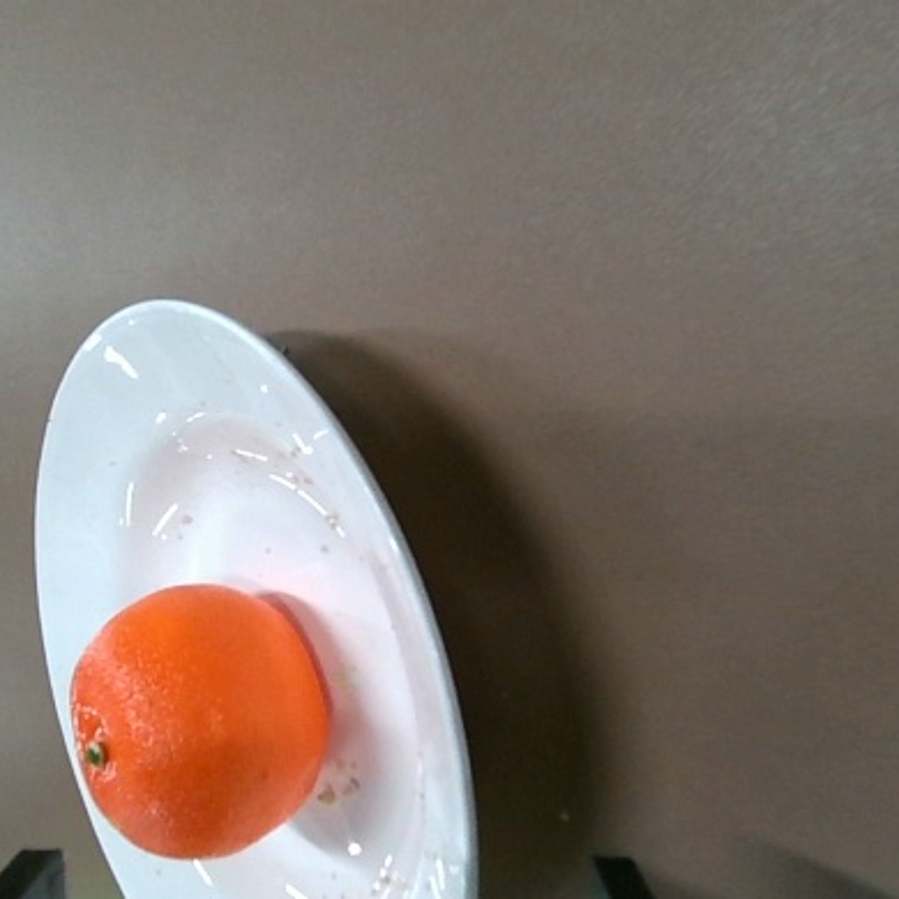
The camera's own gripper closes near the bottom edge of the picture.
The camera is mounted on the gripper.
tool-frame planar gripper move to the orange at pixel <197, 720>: 37 mm left; 11 mm up
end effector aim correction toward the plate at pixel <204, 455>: 45 mm left; 76 mm up
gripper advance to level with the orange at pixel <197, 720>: 60 mm
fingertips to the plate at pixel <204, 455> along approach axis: 112 mm
